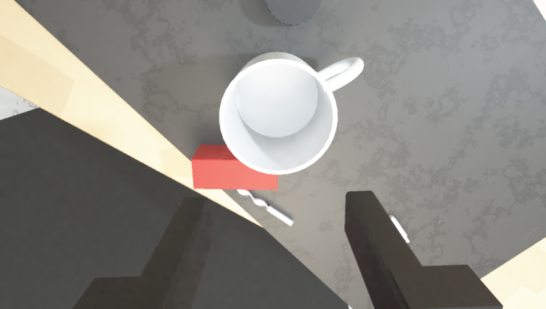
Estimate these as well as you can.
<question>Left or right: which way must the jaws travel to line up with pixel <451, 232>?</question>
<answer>Right, I think.</answer>
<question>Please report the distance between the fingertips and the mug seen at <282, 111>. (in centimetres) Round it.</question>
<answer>It's 21 centimetres.</answer>
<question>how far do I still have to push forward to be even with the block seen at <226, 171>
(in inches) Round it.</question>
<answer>7 inches more.</answer>
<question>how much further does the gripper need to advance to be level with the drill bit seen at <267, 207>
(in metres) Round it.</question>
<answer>Around 0.21 metres to go.</answer>
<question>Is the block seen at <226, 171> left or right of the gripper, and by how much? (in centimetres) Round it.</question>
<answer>About 5 centimetres left.</answer>
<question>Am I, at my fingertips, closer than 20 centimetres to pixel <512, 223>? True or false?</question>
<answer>false</answer>
